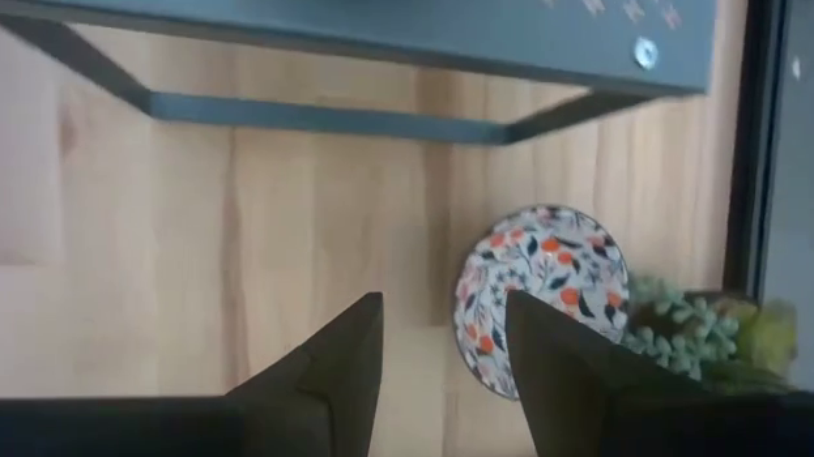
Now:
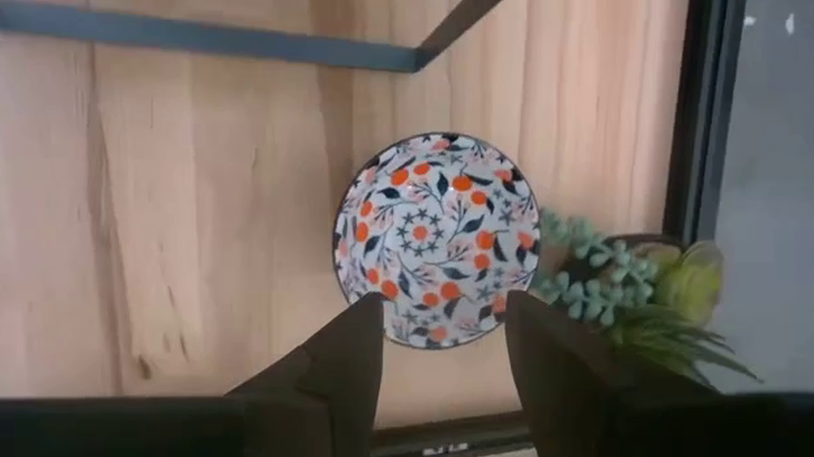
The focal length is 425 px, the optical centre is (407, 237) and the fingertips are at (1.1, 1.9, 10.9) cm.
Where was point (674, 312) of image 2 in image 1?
[759, 368]
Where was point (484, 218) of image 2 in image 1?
[569, 277]
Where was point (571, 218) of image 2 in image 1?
[649, 277]
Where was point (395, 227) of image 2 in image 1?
[488, 286]
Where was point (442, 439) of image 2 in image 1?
out of view
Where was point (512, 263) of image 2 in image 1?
[601, 319]
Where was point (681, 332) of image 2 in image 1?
[769, 387]
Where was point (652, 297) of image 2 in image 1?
[736, 352]
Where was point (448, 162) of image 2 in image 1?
[543, 228]
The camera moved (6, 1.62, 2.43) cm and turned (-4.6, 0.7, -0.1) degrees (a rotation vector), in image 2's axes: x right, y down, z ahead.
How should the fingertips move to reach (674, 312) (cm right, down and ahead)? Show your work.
In image 1: (759, 368)
Lens distortion: small
With the camera's turn undone = (759, 368) rotated by (4.6, -0.7, 0.1) degrees = (743, 331)
Disparity in x = 743 - 674 = 69 px
Pixels from centre = 743 - 407 = 336 px
Depth = (focal length · move right - pixels from centre · move ahead) / disparity = (425 · 6 - 336 · 2.43) / 69 = (2550 - 816.48) / 69 = 1733.52 / 69 = 25.1 cm
Right of the camera ≈ 16.0 cm
Down from the camera ≈ 4.5 cm
Offset = (right, down, depth) - fingertips = (16.0, 4.5, 25.1) - (1.1, 1.9, 10.9) = (14.9, 2.6, 14.2) cm
Is that point where the fingertips would close? no
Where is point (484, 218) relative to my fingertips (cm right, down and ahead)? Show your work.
In image 1: (569, 277)
Lens distortion: small
With the camera's turn undone = (569, 277) rotated by (4.6, -0.7, 0.1) degrees = (562, 243)
Disparity in x = 562 - 484 = 78 px
Pixels from centre = 562 - 407 = 155 px
Depth = (focal length · move right - pixels from centre · move ahead) / disparity = (425 · 6 - 155 · 2.43) / 78 = (2550 - 376.65) / 78 = 2173.35 / 78 = 27.9 cm
Right of the camera = (x - centre x) · depth / focal length = (484 - 407) · 27.9 / 425 = 5.1 cm
Down from the camera = (y - centre y) · depth / focal length = (218 - 237) · 27.9 / 425 = -1.2 cm
Offset = (right, down, depth) - fingertips = (5.1, -1.2, 27.9) - (1.1, 1.9, 10.9) = (4.0, -3.1, 17.0) cm
Is that point where the fingertips would close? no
